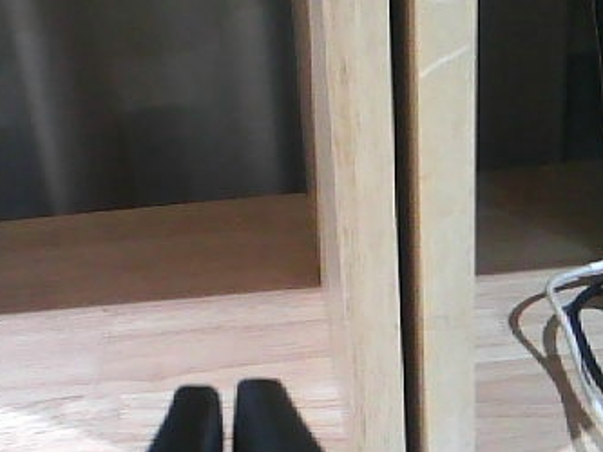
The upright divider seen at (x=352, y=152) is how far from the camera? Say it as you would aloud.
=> Twenty-six centimetres
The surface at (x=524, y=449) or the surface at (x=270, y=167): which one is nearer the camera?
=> The surface at (x=524, y=449)
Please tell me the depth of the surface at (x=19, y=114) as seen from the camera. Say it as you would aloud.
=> Sixty-three centimetres
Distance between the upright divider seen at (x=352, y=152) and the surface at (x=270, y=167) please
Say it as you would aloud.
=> Forty-one centimetres
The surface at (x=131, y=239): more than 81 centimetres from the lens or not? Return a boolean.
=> False
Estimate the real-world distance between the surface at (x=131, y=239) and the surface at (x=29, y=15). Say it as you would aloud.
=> Eighteen centimetres
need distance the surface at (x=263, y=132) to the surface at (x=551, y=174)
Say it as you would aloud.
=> Twenty centimetres
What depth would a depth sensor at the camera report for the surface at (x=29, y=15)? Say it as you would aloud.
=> Sixty centimetres
